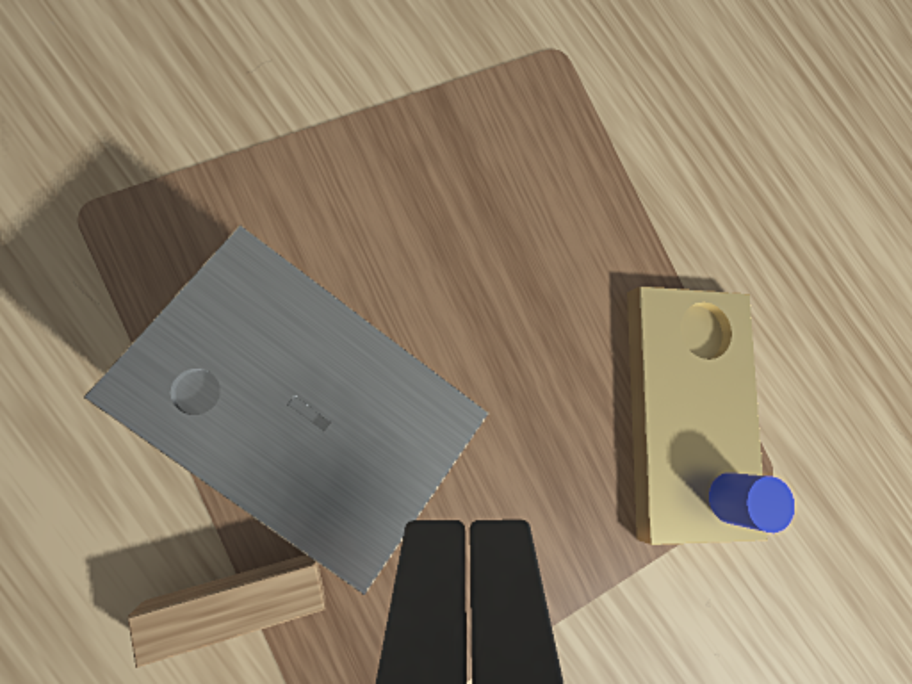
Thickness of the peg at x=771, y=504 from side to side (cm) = 2.7
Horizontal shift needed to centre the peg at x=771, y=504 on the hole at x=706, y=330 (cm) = 9.0
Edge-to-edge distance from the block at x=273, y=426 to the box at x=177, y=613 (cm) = 0.8
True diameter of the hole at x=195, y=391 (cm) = 1.6
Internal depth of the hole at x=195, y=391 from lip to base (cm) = 0.7
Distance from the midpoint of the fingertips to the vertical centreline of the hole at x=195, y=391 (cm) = 8.0
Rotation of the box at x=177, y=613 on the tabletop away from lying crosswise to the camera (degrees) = 13
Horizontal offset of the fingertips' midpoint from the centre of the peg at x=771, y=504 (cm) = 18.7
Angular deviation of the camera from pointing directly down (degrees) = 16
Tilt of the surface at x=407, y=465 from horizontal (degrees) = 0
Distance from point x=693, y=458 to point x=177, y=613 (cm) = 25.3
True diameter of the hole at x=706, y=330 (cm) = 3.2
